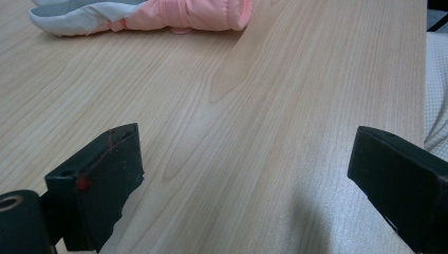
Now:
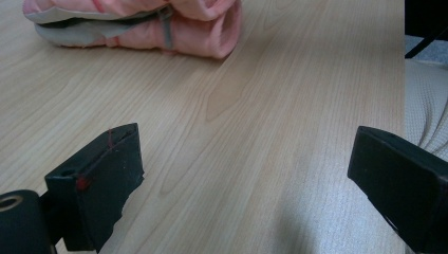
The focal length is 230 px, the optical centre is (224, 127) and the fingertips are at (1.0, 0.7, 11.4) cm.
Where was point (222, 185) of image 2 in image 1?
[227, 170]
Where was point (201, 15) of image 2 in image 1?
out of view
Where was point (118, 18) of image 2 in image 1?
out of view
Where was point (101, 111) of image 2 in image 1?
[102, 95]
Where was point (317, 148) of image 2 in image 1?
[328, 130]
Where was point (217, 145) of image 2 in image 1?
[221, 128]
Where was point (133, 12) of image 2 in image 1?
out of view
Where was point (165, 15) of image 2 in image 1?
out of view
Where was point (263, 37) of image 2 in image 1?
[270, 12]
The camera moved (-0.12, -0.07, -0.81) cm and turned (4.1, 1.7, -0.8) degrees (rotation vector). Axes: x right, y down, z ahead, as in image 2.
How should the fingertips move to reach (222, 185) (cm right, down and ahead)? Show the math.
In image 1: (227, 170)
Lens distortion: small
Corrected for the turn = (227, 170) rotated by (-4.1, -1.7, 0.8) degrees = (219, 187)
Parallax in x = 219 - 222 = -3 px, too small to triangulate
Depth ≈ 13.5 cm
Right of the camera = (x - centre x) · depth / focal length = (222 - 224) · 13.5 / 230 = -0.1 cm
Down from the camera = (y - centre y) · depth / focal length = (185 - 127) · 13.5 / 230 = 3.4 cm
From the fingertips = (right, down, depth) - fingertips = (-0.1, 3.4, 13.5) - (1.0, 0.7, 11.4) = (-1.1, 2.7, 2.1) cm
Between the fingers? no
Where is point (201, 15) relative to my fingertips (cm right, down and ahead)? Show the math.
In image 1: out of view, so can't triangulate
Depth ≈ 16.5 cm
Right of the camera = (x - centre x) · depth / focal length = (201 - 224) · 16.5 / 230 = -1.6 cm
Down from the camera = (y - centre y) · depth / focal length = (15 - 127) · 16.5 / 230 = -8.0 cm
From the fingertips = (right, down, depth) - fingertips = (-1.6, -8.0, 16.5) - (1.0, 0.7, 11.4) = (-2.6, -8.7, 5.1) cm
Between the fingers? no
